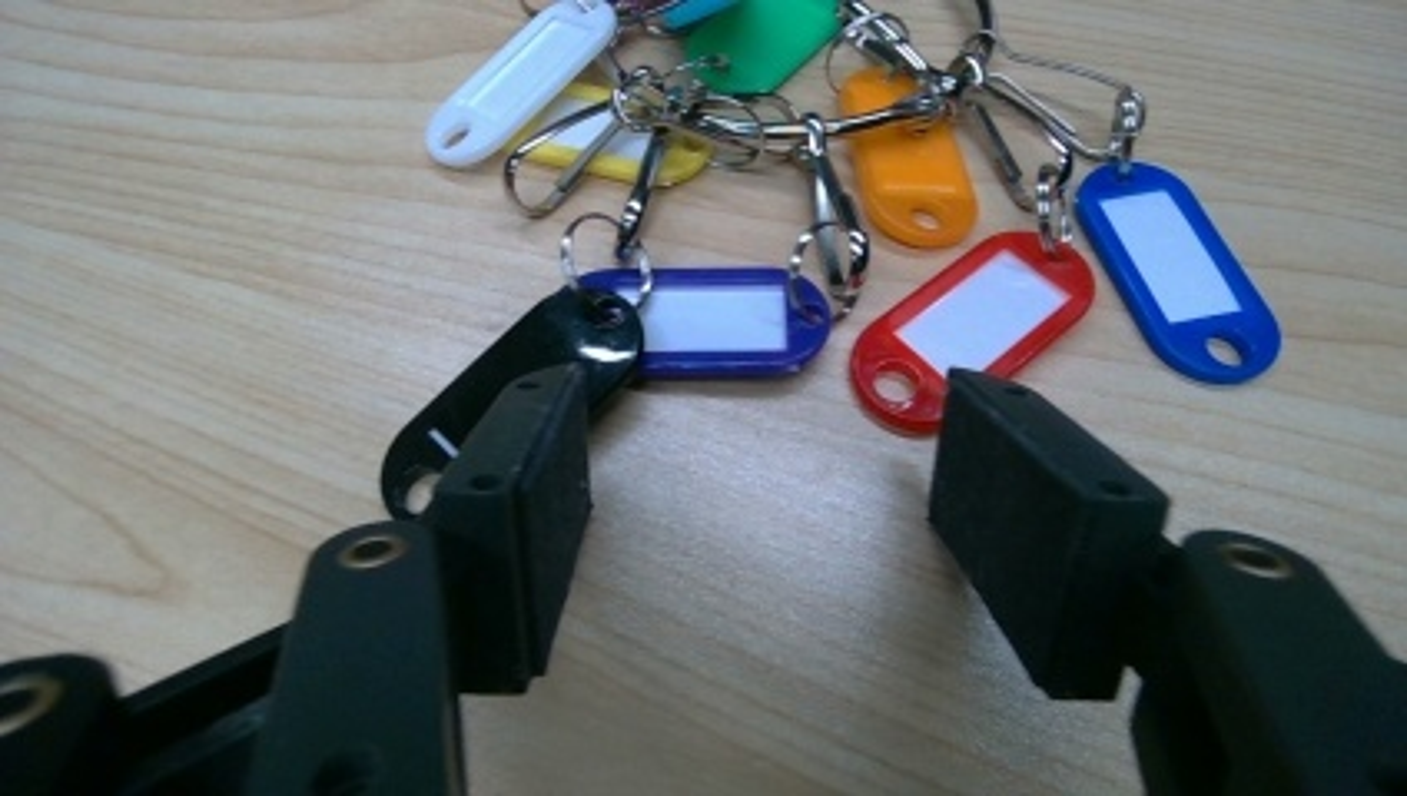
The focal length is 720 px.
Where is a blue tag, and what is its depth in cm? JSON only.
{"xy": [1179, 266], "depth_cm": 12.8}
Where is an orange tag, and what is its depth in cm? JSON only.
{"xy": [907, 160], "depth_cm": 13.8}
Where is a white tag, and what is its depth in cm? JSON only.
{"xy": [519, 81], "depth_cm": 14.5}
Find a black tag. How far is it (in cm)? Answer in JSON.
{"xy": [565, 339], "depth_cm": 11.6}
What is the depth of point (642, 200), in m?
0.13
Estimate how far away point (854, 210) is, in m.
0.13
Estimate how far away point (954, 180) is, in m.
0.14
